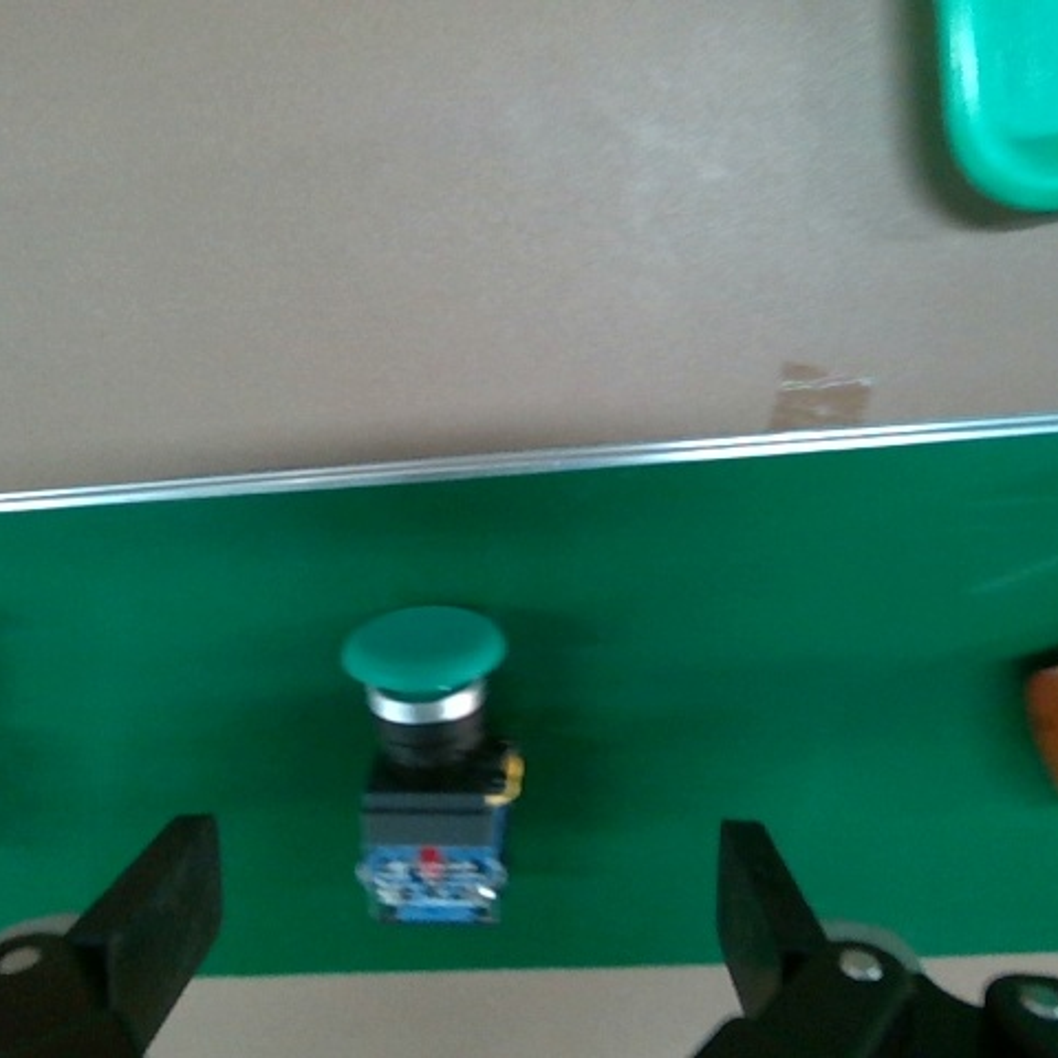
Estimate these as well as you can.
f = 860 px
Give the 3D coordinates of the green-capped button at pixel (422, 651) relative to the camera origin, in cm, with the axis convention x forward, y left, z up.
(21.0, 2.7, -2.9)
